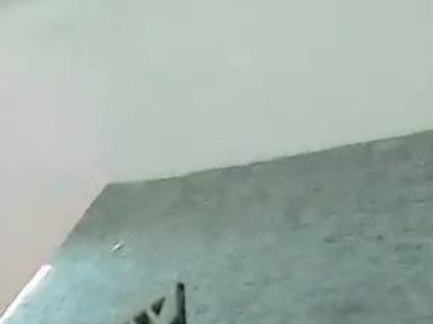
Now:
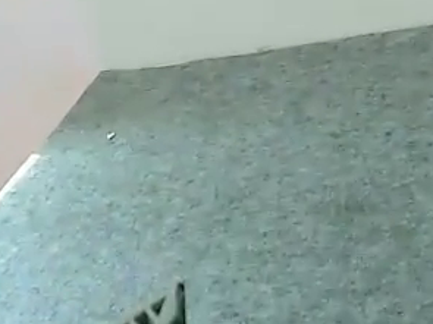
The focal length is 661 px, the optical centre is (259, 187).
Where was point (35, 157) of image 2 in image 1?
[46, 268]
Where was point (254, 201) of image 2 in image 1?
[257, 306]
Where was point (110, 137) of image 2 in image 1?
[117, 247]
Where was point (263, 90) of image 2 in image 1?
[261, 198]
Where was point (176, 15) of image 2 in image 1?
[178, 131]
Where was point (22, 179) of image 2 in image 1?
[33, 291]
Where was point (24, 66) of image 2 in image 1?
[33, 182]
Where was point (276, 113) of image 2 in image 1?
[274, 220]
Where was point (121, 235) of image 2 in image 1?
out of view
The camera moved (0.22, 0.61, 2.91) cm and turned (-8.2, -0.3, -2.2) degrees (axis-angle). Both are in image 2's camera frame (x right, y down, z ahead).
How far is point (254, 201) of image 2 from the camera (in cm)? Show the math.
Same point in image 1: (257, 306)
Lens distortion: small
Without the rotation = (257, 306) rotated by (8.2, 0.3, 2.2) degrees = (258, 210)
Shift in y = 210 - 201 = 9 px, too small to triangulate
Depth by eye ≈ 40.1 cm
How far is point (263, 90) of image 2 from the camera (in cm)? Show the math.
Same point in image 1: (261, 198)
Lens distortion: small
Without the rotation = (261, 198) rotated by (8.2, 0.3, 2.2) degrees = (266, 103)
Shift in y = 103 - 90 = 13 px
Pixels from centre = 103 - 187 = -84 px
Depth = (focal length · move down - pixels from centre · move ahead) / shift = (661 · 0.61 - (-84) · 2.91) / 13 = (403.21 - (-244.44)) / 13 = 647.65 / 13 = 49.8 cm
